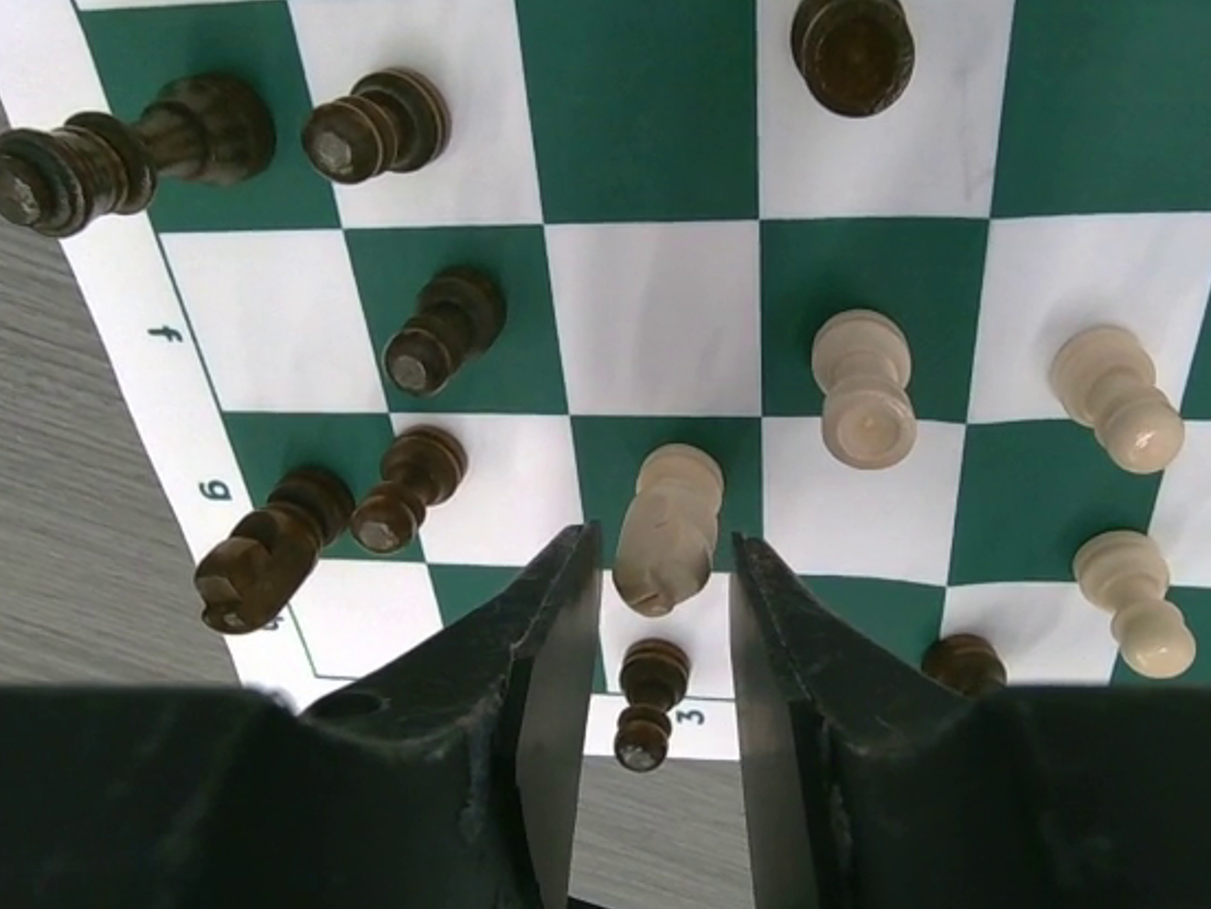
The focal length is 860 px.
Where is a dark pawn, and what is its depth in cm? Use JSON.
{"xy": [650, 701], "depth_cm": 18.2}
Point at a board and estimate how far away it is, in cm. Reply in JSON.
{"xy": [630, 102], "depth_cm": 13.6}
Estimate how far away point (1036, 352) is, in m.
0.148
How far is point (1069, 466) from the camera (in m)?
0.158
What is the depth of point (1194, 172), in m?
0.131
